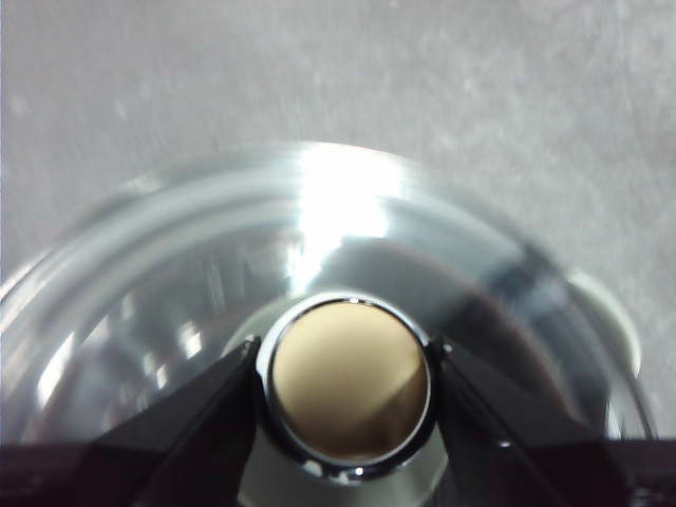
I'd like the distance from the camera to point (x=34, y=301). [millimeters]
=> Estimated at 196 mm.
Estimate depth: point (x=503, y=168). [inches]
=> About 17.4 in from the camera.
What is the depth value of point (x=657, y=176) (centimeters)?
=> Point (x=657, y=176) sits about 46.1 cm away.
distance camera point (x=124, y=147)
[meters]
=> Looks like 0.395 m.
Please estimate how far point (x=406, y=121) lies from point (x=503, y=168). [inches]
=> I get 3.9 in.
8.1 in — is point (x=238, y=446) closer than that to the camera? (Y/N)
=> Y
